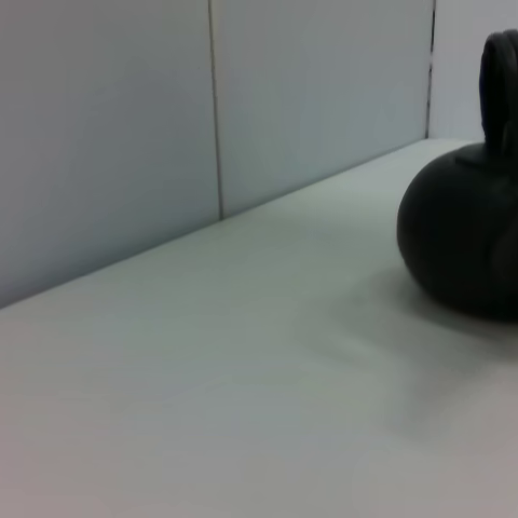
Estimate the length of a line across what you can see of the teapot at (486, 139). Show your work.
True size ≈ 15.9 cm
Endpoints: (486, 42), (486, 316)
Size in pixels = 316 - 42 = 274 px
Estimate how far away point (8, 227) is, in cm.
43.9
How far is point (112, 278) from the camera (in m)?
0.477
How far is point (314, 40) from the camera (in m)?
0.638
